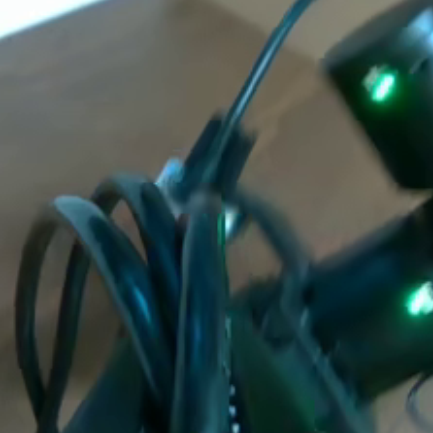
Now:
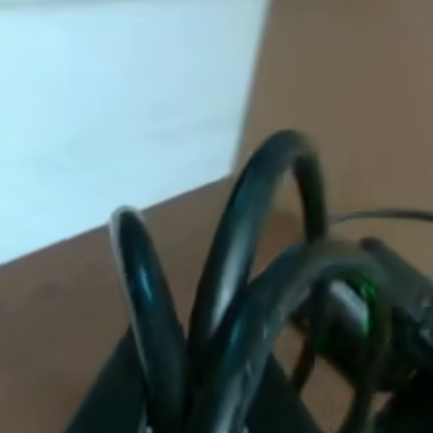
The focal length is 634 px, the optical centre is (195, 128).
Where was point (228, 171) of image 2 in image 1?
out of view
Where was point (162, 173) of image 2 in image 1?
out of view
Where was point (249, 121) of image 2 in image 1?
out of view
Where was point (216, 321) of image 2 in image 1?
on the gripper
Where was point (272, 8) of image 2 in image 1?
out of view
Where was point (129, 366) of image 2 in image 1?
on the gripper
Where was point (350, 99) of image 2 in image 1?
out of view
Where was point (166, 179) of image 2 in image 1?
out of view
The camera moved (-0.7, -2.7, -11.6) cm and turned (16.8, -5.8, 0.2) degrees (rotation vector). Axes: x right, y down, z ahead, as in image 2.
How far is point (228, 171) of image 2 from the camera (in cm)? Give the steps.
Same point in image 1: out of view, so can't triangulate
Estimated depth ≈ 119.3 cm
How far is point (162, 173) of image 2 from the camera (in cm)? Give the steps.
Same point in image 1: out of view, so can't triangulate
Estimated depth ≈ 104.2 cm
